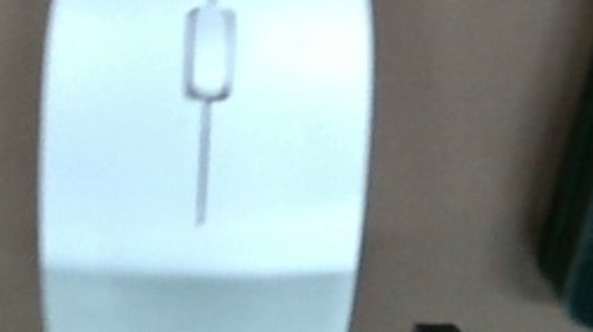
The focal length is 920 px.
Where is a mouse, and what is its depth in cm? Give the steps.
Position in the image: (210, 50)
Edge pixels: (41, 153), (368, 164)
Apparent size = sqrt((368 - 41)**2 + (164 - 153)**2) = 327 px
Real size ~ 5.6 cm
Distance from the camera = focal length * real size / apparent size = 920 * 5.6 / 327 = 15.8 cm
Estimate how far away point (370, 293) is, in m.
0.186
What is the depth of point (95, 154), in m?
0.157
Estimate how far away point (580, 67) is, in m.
0.172
